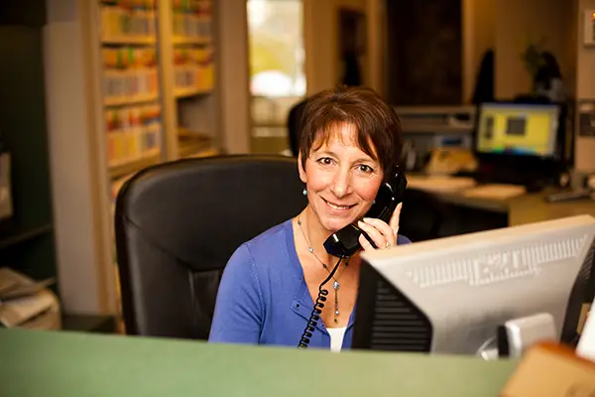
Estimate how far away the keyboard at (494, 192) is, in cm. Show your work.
Opposite edges: (462, 191), (526, 191)
Physical size ≈ 31.0 cm
Apparent size = 526 − 462 = 64 px
Focal length ≈ 940 px
Distance = focal length × physical size / apparent size = 940 × 31.0 / 64 = 455.3 cm
